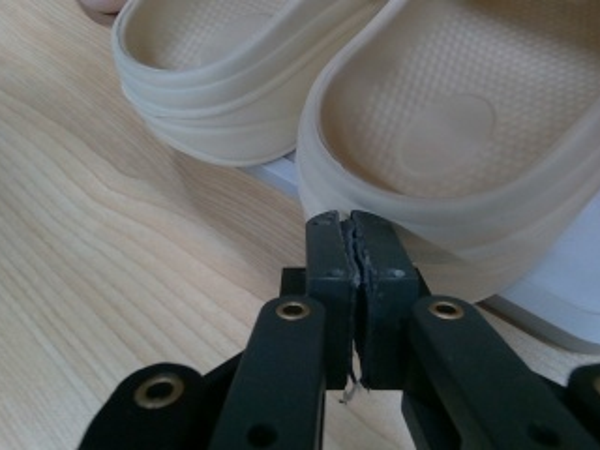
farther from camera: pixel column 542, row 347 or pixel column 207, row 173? Pixel column 207, row 173 lies farther out.
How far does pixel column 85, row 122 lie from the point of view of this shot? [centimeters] Around 23.0 cm.
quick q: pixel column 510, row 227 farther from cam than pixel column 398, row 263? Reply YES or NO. YES.
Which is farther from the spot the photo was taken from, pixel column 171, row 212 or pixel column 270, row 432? I'd go with pixel column 171, row 212.
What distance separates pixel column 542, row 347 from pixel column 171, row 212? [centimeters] Close to 15.8 cm.
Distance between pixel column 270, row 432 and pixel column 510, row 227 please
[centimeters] About 7.9 cm apart.
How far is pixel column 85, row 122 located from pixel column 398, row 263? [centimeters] The distance is about 21.7 cm.
